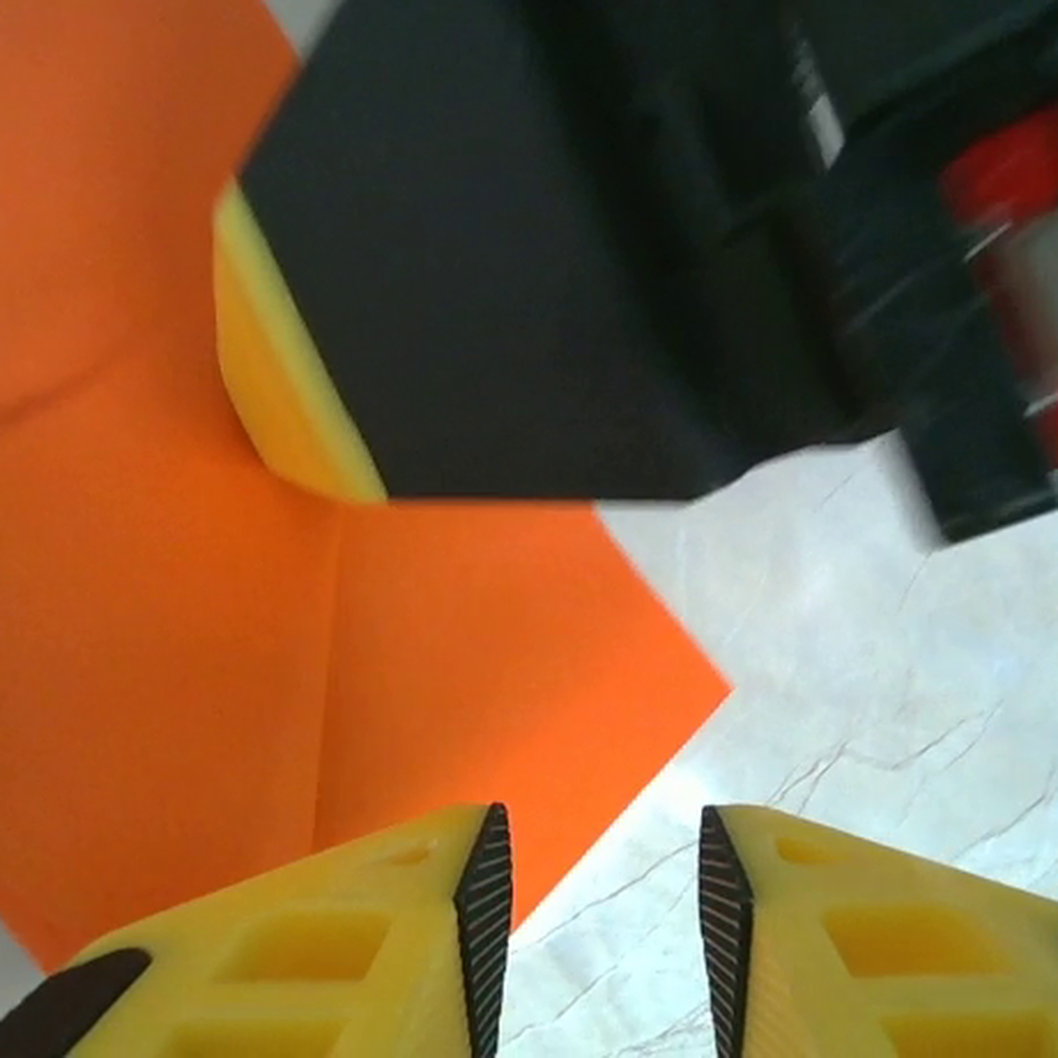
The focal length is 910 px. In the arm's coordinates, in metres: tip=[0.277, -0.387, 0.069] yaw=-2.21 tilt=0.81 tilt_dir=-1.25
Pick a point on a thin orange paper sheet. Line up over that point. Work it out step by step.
Thin orange paper sheet: at (166, 672)
Where the gripper would land: (440, 799)
Offset right in the picture: about -0.038 m
Offset up in the picture: about 0.019 m
Picture right, in the arm's axes = (cos(yaw), sin(yaw)) = (cos(-2.21), sin(-2.21)) = (-0.597, -0.803)
Picture up, in the arm's axes = (-sin(yaw), cos(yaw)) = (0.803, -0.597)
Move = offset right * picture right + offset up * picture up = -0.038 * (-0.597, -0.803) + 0.019 * (0.803, -0.597) = (0.038, 0.019) m
Target = tip + move = (0.277, -0.387) + (0.038, 0.019) = (0.315, -0.368) m
Distance to move = sqrt(0.038^2 + 0.019^2) = 0.042 m
Lined up before moving (within 0.02 m)? 0.042 >= 0.02, so no
